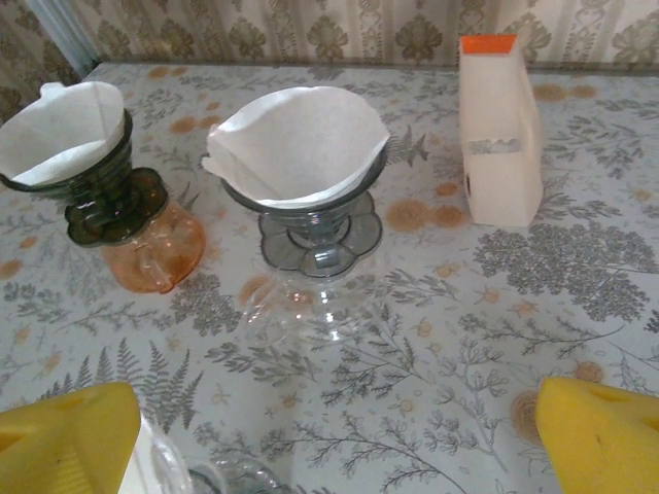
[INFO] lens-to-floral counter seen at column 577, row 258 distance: 15 in.
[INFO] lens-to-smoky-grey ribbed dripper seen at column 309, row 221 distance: 10 in.
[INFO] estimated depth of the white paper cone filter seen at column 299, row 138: 11 in.
